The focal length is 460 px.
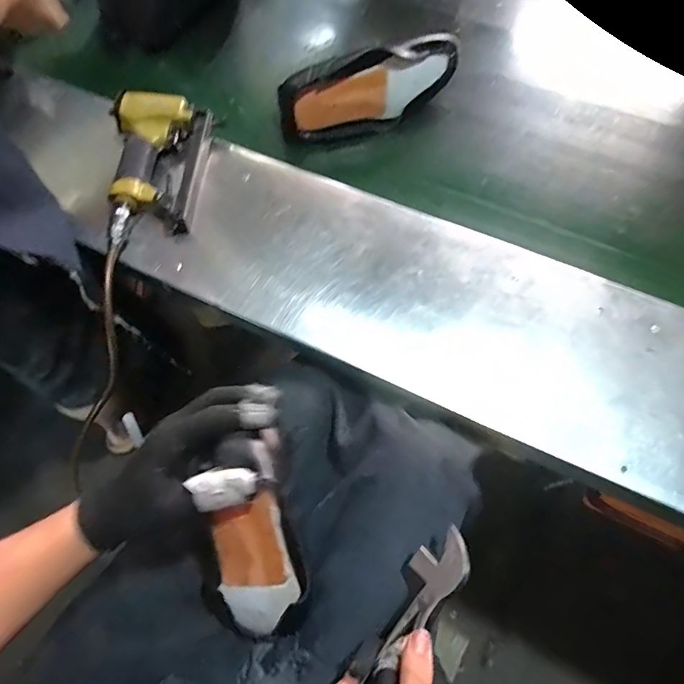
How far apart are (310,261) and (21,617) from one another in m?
0.42

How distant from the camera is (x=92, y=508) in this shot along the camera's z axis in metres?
0.34

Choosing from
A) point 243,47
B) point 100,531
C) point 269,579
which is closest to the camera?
point 100,531

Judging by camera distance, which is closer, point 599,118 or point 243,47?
point 599,118

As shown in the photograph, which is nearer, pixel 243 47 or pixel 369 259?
pixel 369 259

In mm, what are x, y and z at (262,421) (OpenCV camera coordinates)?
(-59, 59, 337)

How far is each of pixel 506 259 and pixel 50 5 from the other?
1.968 ft

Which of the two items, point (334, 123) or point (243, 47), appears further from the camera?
point (243, 47)

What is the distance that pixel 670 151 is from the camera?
2.126ft

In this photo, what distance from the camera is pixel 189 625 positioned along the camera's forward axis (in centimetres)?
42.9

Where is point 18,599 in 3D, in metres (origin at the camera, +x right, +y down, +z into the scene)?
(-0.235, 0.187, 0.331)

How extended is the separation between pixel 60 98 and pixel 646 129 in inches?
35.23

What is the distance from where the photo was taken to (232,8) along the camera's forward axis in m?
0.79

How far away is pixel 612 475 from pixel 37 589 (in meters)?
0.51

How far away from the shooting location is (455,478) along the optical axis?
43.2 cm

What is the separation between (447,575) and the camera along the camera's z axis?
1.177 feet

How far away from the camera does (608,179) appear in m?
0.62

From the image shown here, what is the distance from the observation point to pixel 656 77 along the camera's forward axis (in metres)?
0.80

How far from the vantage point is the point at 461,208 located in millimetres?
625

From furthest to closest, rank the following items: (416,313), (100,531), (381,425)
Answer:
(416,313)
(381,425)
(100,531)

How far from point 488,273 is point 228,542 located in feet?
1.30

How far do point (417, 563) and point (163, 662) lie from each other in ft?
0.81

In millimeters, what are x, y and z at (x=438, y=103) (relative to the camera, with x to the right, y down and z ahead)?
(143, -353, 677)
